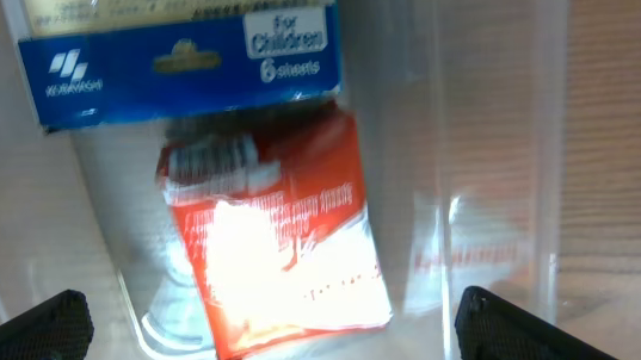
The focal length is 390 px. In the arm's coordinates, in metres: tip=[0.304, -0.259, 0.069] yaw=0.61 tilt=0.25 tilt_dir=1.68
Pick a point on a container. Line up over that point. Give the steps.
Container: pixel (24, 213)
Spot straight below the gripper: (248, 245)
Gap right in the picture ~ -0.092 m
Gap up in the picture ~ -0.002 m
Picture right, in the arm's axes = (cos(yaw), sin(yaw)) = (cos(0.61), sin(0.61)) = (0.820, 0.573)
Picture up, in the arm's axes = (-sin(yaw), cos(yaw)) = (-0.573, 0.820)
Move = gap right * picture right + gap up * picture up = -0.092 * (0.820, 0.573) + (-0.002) * (-0.573, 0.820) = (-0.074, -0.054) m
Goal = tip + move = (0.304, -0.259) + (-0.074, -0.054) = (0.230, -0.313) m
Distance to move = sqrt((-0.074)**2 + (-0.054)**2) = 0.092 m
Already lined up (within 0.02 m)? 0.092 >= 0.02, so no
